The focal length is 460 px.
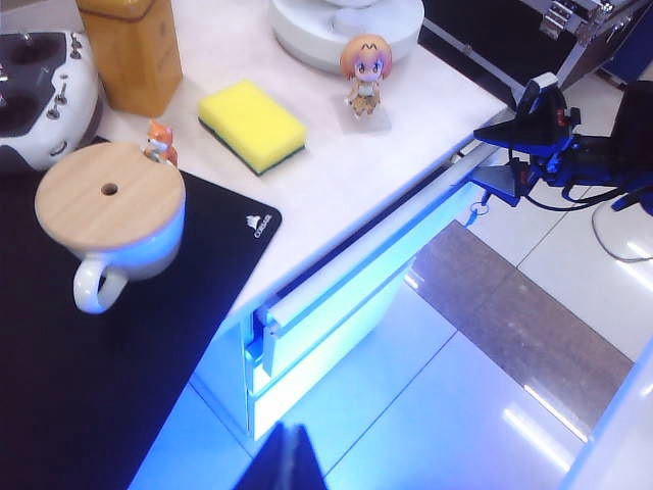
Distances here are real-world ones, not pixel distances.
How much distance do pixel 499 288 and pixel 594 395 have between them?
363 mm

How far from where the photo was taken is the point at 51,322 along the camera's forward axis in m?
0.371

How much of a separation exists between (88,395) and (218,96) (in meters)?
0.316

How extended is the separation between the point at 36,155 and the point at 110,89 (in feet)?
0.383

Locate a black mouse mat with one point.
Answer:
[61,337]

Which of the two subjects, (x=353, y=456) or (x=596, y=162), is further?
(x=353, y=456)

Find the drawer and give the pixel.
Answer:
(337,306)

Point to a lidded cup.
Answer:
(110, 209)

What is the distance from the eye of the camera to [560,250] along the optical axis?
4.852 feet

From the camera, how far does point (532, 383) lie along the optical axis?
1219 mm

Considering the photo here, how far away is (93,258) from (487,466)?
41.18 inches

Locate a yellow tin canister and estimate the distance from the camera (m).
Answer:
[133,46], 0.439 m

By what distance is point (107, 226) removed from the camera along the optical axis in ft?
1.098

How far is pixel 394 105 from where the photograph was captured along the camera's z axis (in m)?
0.581

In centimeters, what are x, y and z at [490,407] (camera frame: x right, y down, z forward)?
(38.7, 40.4, 116.4)

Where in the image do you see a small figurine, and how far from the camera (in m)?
[365, 71], 0.496 m

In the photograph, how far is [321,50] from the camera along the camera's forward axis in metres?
0.566

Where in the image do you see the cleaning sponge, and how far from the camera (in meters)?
(252, 125), 0.483 meters

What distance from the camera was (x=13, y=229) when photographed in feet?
1.345

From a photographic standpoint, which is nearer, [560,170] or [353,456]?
[560,170]

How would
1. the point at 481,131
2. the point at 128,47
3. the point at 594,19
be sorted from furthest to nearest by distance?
1. the point at 594,19
2. the point at 481,131
3. the point at 128,47

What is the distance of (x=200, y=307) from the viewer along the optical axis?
39.6 centimetres

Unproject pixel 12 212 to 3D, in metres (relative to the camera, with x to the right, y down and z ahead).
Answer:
(-0.290, -0.030, 0.419)
